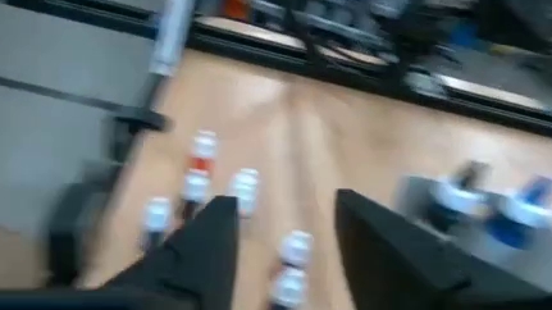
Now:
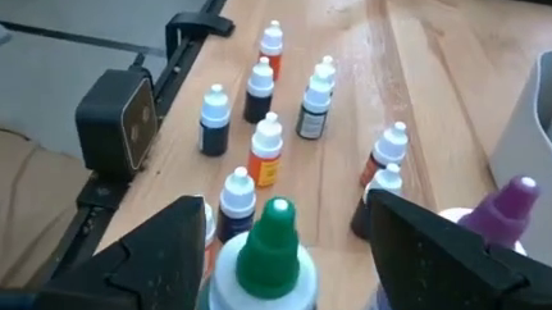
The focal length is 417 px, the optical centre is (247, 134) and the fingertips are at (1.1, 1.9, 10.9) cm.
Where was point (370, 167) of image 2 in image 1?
[281, 265]
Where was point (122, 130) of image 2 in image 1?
[77, 238]
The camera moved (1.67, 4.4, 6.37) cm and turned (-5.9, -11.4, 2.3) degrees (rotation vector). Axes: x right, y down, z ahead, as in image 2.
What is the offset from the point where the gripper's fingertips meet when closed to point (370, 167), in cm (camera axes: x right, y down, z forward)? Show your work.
Match in image 1: (281, 265)
Lens distortion: small
Corrected for the turn = (281, 265) rotated by (5.9, 11.4, -2.3) degrees = (370, 220)
Disparity in y = 220 - 167 = 53 px
Pixels from centre = 220 - 134 = 86 px
Depth = (focal length × move down - pixels from centre × move ahead) / disparity = (417 × 4.4 - 86 × 6.37) / 53 = (1834.8 - 547.82) / 53 = 1286.98 / 53 = 24.3 cm
Right of the camera = (x - centre x) × depth / focal length = (370 - 247) × 24.3 / 417 = 7.2 cm
Down from the camera = (y - centre y) × depth / focal length = (167 - 134) × 24.3 / 417 = 1.9 cm
From the fingertips = (right, down, depth) - fingertips = (7.2, 1.9, 24.3) - (1.1, 1.9, 10.9) = (6.1, 0.0, 13.4) cm
Would the fingertips close on that exact spot? no
